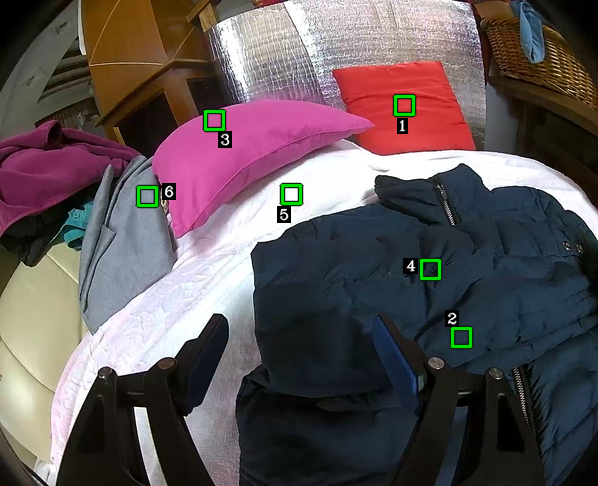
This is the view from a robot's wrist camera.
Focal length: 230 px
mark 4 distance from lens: 16.5 centimetres
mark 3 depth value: 34.0 centimetres
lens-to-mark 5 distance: 38.8 centimetres
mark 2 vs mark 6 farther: mark 6
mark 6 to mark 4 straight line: 51.4 centimetres
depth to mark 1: 52.0 centimetres
